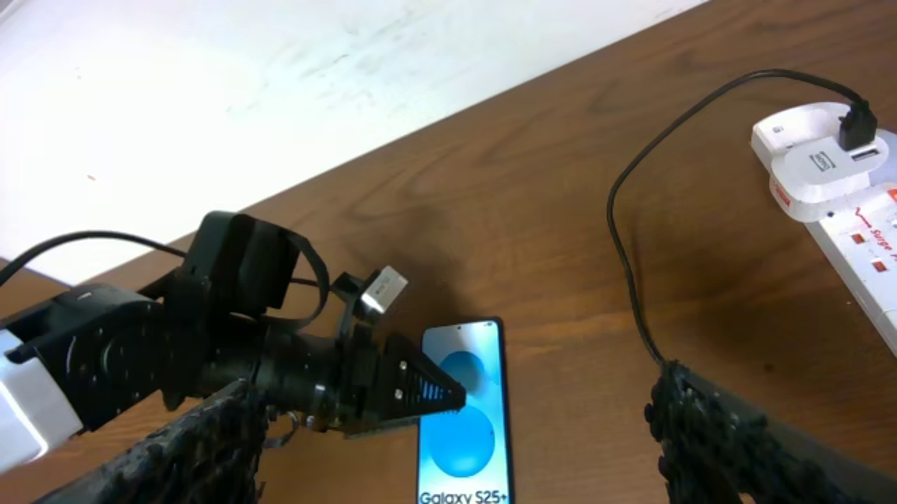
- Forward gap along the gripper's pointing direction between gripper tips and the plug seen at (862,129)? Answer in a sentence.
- The fingertips would come level with the plug seen at (862,129) after a forward move of 220 mm.
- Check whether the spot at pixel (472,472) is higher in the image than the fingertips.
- No.
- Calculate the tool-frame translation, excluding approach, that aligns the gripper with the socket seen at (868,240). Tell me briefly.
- Move 277 mm to the right and 46 mm down.
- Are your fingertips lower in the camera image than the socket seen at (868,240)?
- Yes.
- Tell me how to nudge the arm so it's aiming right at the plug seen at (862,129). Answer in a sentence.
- In the plane normal to the approach direction, the tool must move to align with the plug seen at (862,129) by 262 mm to the right and 22 mm up.
